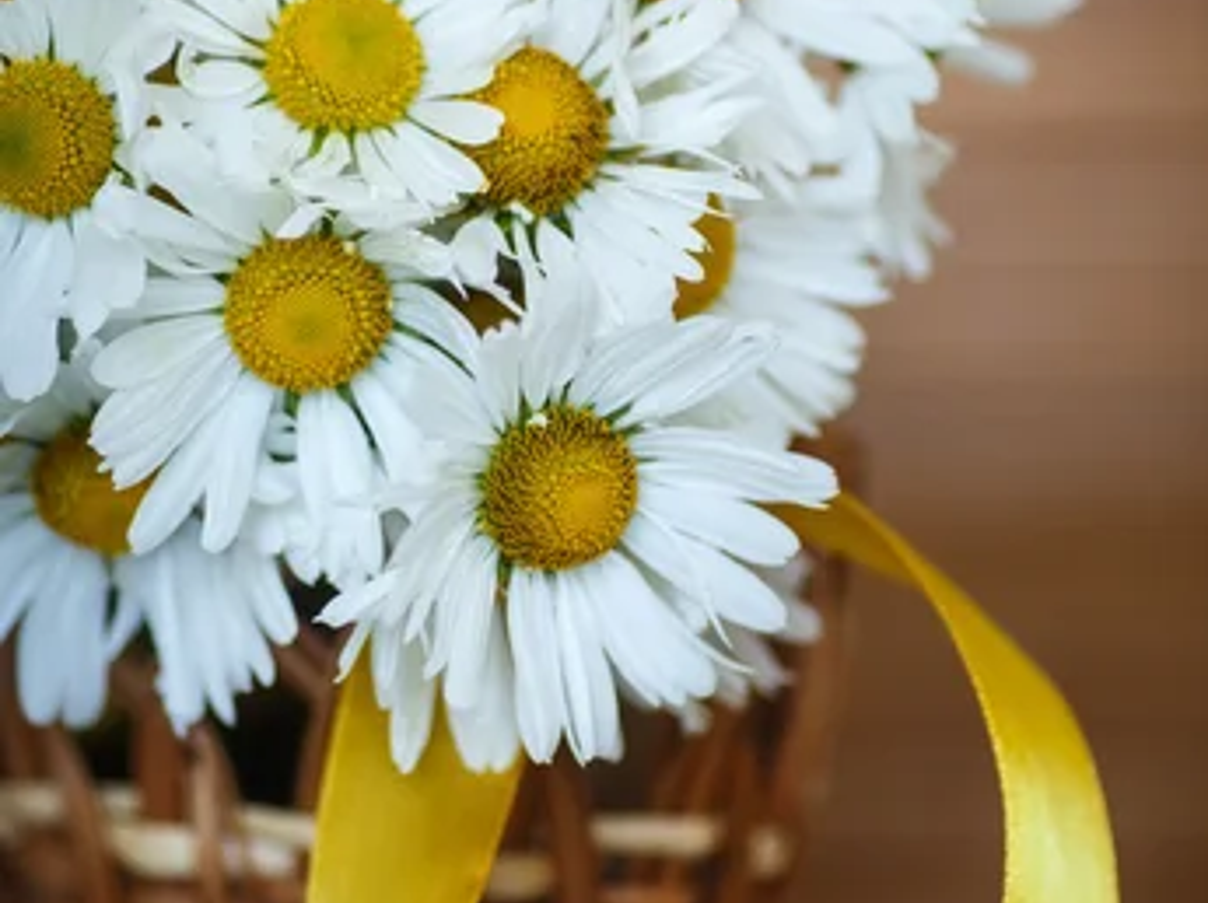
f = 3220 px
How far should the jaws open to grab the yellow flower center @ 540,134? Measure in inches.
About 0.9 inches, judging by the image.

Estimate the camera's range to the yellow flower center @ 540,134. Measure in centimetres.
Depth: 47.5 centimetres.

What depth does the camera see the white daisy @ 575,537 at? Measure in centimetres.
46.5 centimetres or so.

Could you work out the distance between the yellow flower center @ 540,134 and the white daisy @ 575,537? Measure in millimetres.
It comes to 60 millimetres.

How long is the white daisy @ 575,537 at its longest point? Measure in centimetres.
close to 7.9 centimetres

